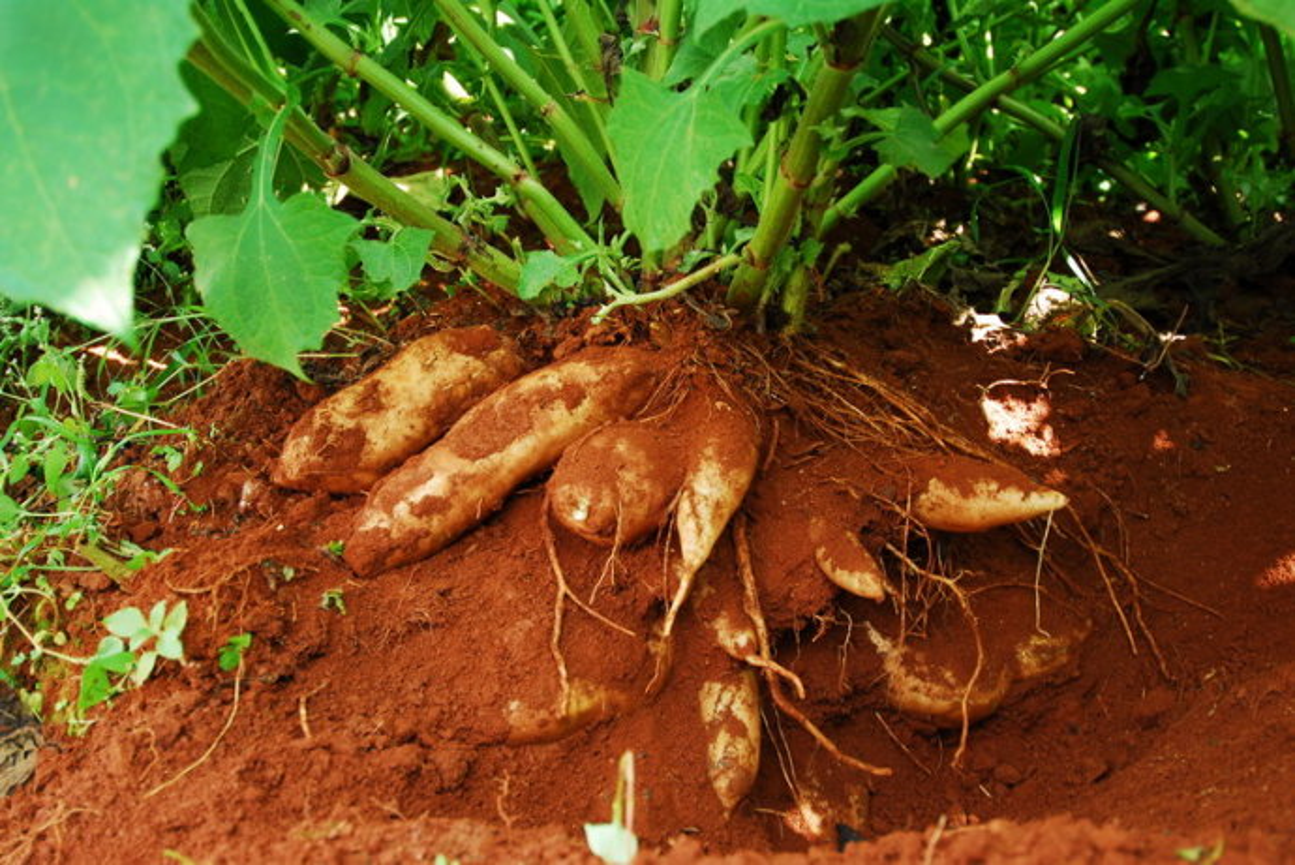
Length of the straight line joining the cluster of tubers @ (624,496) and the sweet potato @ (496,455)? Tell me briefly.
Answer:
It comes to 87 mm.
